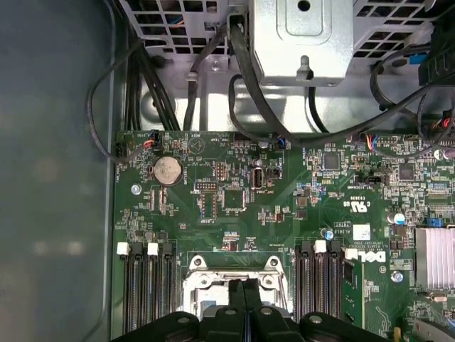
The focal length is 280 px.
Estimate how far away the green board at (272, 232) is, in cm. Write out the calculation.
Actual size ≈ 22.7 cm
Opposite edges: (114, 223), (414, 241)
Size in pixels = √((414 − 114)² + (241 − 223)²) = 301 px
Distance from the camera = focal length × actual size ÷ size in pixels = 280 × 22.7 ÷ 301 = 21.1 cm
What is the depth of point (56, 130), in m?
0.14
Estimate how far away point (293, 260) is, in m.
0.21
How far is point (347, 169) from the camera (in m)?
0.21
